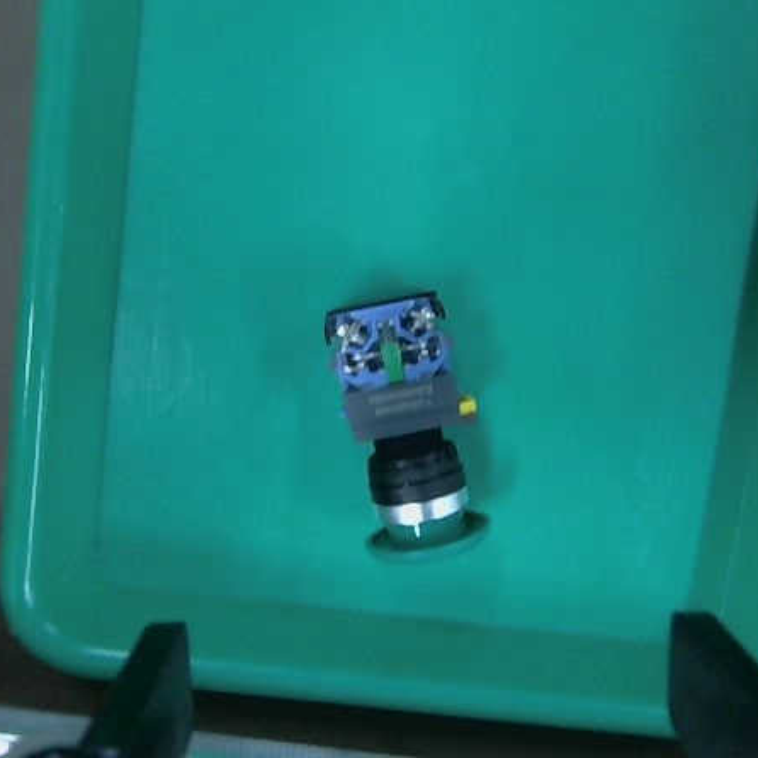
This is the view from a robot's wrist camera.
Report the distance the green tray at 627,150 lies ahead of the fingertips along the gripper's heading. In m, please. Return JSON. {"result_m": 0.098}
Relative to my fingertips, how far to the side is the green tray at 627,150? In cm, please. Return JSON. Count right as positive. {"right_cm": 6.9}
